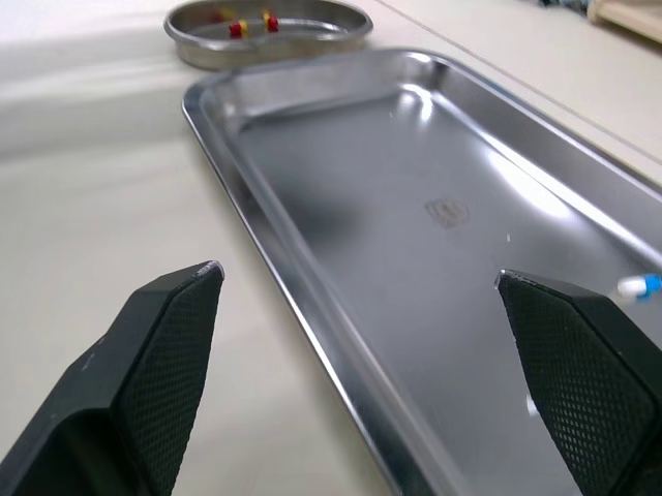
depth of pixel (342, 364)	5.3 in
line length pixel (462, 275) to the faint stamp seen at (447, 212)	1.8 in
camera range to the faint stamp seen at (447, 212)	8.9 in
